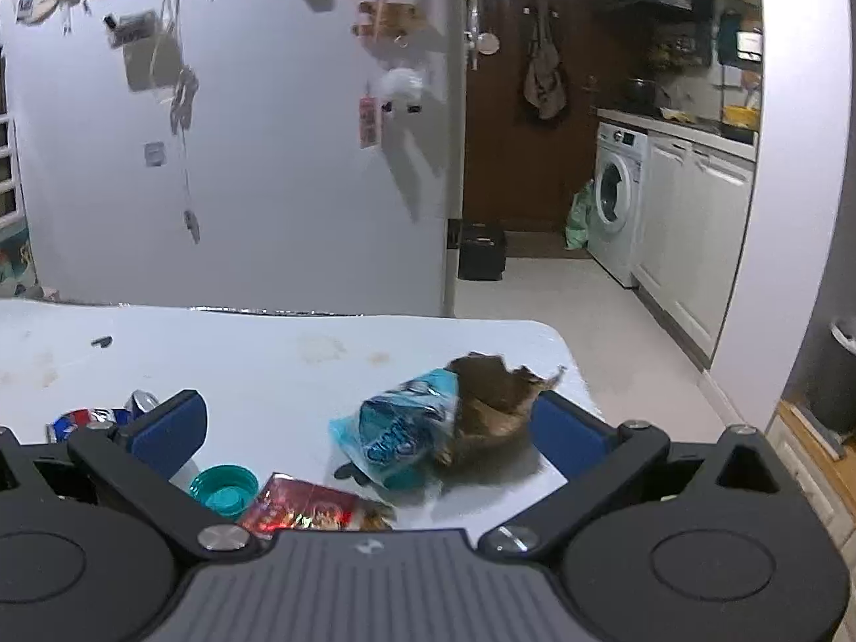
Input: Guess the length of the blue plastic wrapper seen at (396, 428). Give it in centimeters. Digits only.
Output: 8.0
Input: What width must the gripper clear to close on the blue plastic wrapper seen at (396, 428)? Give it in centimeters. Digits only.
Output: 5.6
Input: Depth to the blue plastic wrapper seen at (396, 428), please. Give it in centimeters. Digits only.
Output: 32.4
